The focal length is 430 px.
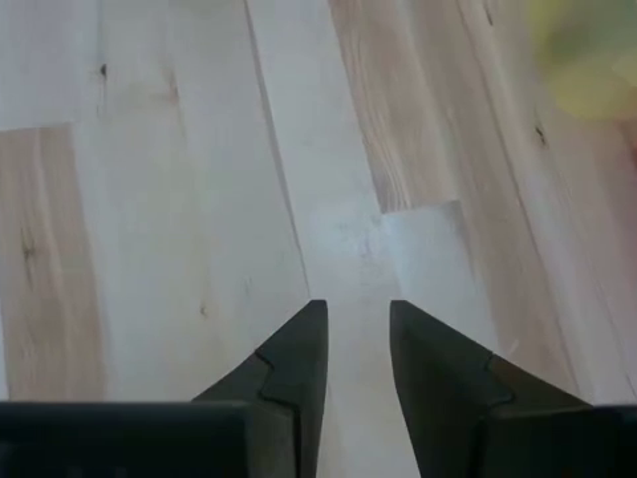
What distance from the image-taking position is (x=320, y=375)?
0.08 m

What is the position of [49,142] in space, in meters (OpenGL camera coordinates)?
(-0.126, 0.045, -0.201)

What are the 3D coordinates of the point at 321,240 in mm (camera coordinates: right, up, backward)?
(2, -1, -210)

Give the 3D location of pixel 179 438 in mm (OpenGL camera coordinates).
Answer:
(-12, -17, -36)

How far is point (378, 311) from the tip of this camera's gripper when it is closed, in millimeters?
101

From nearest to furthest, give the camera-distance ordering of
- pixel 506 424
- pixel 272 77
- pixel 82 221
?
pixel 506 424
pixel 82 221
pixel 272 77

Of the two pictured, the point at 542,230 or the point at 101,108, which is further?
the point at 542,230

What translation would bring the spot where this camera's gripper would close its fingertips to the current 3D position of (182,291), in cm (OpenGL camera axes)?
(-7.2, -0.5, -8.7)

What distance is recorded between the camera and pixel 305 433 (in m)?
0.07

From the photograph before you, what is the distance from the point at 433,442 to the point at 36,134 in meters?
0.21

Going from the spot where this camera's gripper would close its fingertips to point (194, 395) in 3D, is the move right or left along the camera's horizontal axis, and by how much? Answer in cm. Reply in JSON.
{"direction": "left", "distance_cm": 6.5}

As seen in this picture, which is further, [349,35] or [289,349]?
[349,35]

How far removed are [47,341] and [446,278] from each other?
7.30 inches

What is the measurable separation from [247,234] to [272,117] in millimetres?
62

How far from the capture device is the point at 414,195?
222 mm

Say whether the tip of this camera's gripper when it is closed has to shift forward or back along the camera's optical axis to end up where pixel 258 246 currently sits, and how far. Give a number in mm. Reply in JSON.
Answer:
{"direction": "forward", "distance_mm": 96}

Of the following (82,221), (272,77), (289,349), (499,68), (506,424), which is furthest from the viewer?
(499,68)

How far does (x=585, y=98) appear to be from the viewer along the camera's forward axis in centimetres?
23.1

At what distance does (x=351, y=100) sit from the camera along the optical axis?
0.23 metres

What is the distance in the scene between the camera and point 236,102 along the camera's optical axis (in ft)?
0.72

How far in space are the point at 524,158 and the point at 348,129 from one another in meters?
0.10

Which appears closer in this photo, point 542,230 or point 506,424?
point 506,424

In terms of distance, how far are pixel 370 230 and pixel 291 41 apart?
0.11 metres

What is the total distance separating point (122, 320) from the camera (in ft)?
0.62

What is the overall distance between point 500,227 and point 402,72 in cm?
9.9

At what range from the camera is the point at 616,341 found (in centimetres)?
22.2

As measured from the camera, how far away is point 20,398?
179mm
